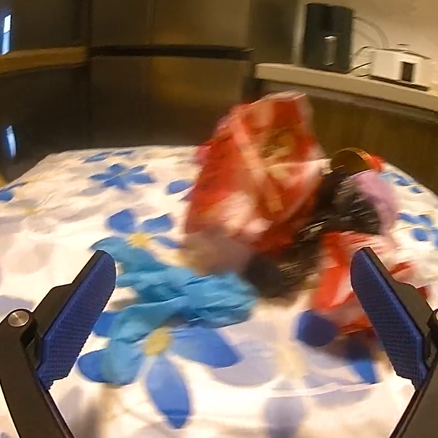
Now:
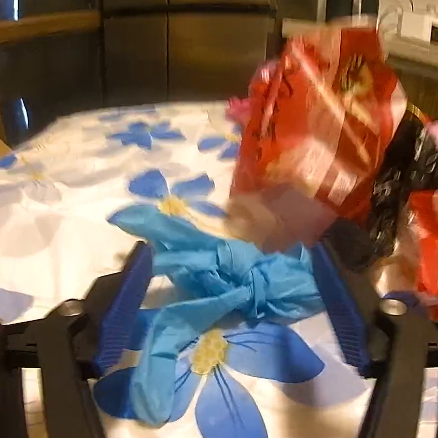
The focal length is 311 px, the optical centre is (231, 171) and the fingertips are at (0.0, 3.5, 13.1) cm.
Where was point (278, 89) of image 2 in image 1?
[216, 153]
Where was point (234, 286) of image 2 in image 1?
[174, 297]
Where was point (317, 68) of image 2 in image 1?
[251, 134]
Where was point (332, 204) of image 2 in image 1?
[251, 242]
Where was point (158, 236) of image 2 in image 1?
[124, 261]
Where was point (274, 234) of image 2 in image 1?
[218, 261]
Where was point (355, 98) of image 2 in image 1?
[278, 159]
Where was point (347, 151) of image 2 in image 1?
[265, 202]
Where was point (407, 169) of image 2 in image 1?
[336, 211]
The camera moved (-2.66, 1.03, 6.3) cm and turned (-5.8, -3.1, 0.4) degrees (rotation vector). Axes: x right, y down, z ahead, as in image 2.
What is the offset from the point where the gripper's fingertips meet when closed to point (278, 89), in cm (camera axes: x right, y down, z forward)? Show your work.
Same point in image 1: (216, 153)
Lens distortion: small
With the camera's turn undone = (216, 153) rotated by (5.8, 3.1, -0.4) degrees = (233, 121)
Shift in x = 233 - 278 = -45 px
Pixels from centre = 233 - 231 = 2 px
Depth = (focal length * move right - pixels from centre * move ahead) / shift = (311 * (-2.66) - 2 * 6.3) / (-45) = (-827.26 - 12.6) / (-45) = -839.86 / (-45) = 18.7 cm
Right of the camera: about 2.9 cm
Down from the camera: about -5.1 cm
From the fingertips = (right, down, depth) - fingertips = (2.9, -5.1, 18.7) - (0.0, 3.5, 13.1) = (2.9, -8.6, 5.6) cm
Between the fingers? no
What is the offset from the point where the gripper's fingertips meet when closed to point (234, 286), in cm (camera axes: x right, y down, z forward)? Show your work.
Same point in image 1: (174, 297)
Lens distortion: too large to triangulate
Depth by eye: about 13.3 cm
Right of the camera: about 0.1 cm
Down from the camera: about 5.2 cm
From the fingertips = (right, down, depth) - fingertips = (0.1, 5.2, 13.3) - (0.0, 3.5, 13.1) = (0.1, 1.7, 0.2) cm
Between the fingers? maybe
